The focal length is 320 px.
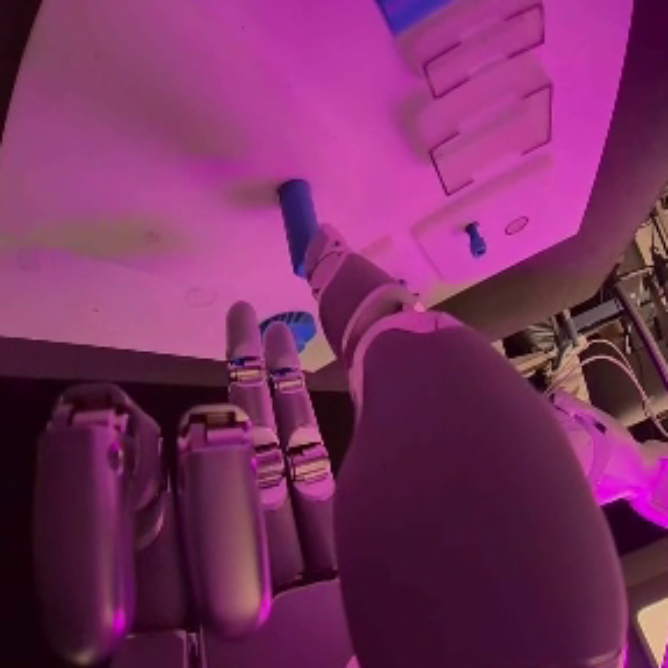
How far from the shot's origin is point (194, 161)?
13.1 centimetres

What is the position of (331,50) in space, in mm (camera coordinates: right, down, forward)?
(-3, -90, 108)

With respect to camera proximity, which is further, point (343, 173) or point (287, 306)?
point (287, 306)

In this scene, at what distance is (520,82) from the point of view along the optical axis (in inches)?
4.39

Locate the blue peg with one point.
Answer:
(299,226)

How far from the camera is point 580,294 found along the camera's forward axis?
528 mm

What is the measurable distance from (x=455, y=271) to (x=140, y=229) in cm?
26.3

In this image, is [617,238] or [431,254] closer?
[431,254]

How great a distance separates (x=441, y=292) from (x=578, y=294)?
1.387 ft

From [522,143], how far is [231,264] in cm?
18.3

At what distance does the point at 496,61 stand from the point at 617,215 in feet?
1.018

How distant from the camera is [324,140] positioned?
5.69 inches

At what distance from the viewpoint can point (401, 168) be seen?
17.2cm

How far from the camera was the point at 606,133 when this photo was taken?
16.0 centimetres

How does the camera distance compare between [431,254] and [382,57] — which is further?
[431,254]

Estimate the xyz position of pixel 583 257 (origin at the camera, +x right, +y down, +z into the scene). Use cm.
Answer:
(35.2, -10.3, 36.1)

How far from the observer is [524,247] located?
290 mm

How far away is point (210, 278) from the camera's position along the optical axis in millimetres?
207
